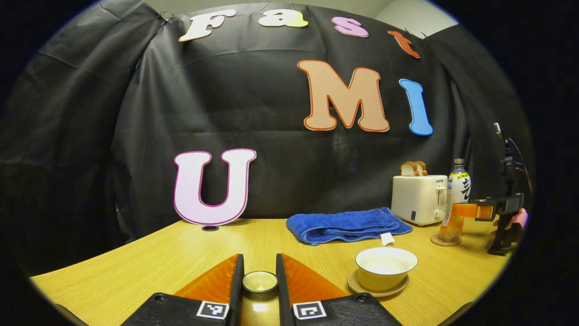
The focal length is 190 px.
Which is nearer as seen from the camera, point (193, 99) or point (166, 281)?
point (166, 281)

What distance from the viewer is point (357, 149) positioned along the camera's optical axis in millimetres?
698

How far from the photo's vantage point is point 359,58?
0.694 metres

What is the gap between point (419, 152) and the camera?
71.8 cm

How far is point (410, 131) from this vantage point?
28.22 inches

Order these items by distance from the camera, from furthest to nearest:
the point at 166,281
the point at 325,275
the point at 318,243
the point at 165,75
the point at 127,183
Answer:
the point at 165,75, the point at 127,183, the point at 318,243, the point at 325,275, the point at 166,281

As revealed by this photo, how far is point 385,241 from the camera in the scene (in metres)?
0.385

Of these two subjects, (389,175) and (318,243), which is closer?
(318,243)

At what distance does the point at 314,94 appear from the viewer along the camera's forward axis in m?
0.635

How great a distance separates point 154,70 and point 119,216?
782mm

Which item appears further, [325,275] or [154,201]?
[154,201]

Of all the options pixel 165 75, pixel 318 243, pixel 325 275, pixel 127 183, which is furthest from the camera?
pixel 165 75

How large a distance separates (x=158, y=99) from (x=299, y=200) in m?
0.778

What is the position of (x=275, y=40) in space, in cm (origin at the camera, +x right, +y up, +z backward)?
(-3.9, 64.2, -67.0)

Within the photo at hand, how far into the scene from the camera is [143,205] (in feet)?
1.769

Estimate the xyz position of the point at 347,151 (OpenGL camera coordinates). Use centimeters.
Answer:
(22.7, 5.3, -69.5)

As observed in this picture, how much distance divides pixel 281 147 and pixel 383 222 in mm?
460

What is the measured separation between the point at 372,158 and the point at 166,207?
2.821 ft

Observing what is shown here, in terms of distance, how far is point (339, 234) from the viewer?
42.8cm

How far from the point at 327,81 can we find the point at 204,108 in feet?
1.678

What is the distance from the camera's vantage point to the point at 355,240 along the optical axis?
0.413 m

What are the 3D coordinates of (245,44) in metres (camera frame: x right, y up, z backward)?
(-0.174, 0.619, -0.663)

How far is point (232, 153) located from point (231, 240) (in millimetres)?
383
